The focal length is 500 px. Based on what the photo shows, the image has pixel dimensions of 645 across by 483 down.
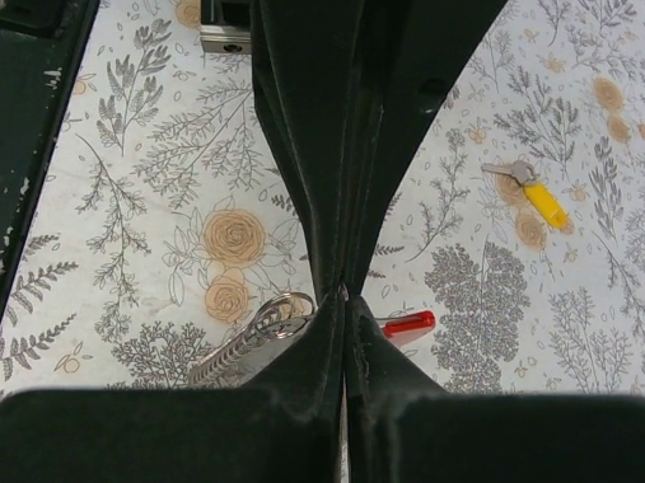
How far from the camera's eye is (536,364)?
35.7 cm

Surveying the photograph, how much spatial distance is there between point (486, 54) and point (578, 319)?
0.248 meters

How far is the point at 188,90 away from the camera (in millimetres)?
344

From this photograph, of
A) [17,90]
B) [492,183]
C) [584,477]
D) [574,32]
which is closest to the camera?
[584,477]

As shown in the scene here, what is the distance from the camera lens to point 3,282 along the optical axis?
0.273m

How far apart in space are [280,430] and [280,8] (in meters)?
0.078

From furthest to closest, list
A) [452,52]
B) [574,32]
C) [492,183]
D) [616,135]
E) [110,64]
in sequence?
[574,32]
[616,135]
[492,183]
[110,64]
[452,52]

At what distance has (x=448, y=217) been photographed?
0.375 m

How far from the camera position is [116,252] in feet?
0.970

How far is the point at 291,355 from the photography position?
9.7 cm

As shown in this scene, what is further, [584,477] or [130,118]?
[130,118]

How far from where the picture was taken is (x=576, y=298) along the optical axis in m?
0.388

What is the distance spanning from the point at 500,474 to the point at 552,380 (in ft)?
1.222

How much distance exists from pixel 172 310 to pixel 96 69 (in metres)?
0.167

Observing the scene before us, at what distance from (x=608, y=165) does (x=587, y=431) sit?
0.495 meters

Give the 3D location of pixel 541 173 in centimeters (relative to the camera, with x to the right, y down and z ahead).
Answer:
(18.9, -5.9, 42.0)

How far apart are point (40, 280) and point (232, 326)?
10.7 cm

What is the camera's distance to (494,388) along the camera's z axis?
339 millimetres

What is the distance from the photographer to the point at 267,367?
9.1cm

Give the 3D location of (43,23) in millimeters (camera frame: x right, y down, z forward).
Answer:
(-175, -137, 321)

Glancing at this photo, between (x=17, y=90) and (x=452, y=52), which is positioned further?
(x=17, y=90)

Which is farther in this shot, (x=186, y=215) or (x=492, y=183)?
(x=492, y=183)

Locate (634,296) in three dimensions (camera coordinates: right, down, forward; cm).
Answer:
(26.5, 4.7, 40.7)
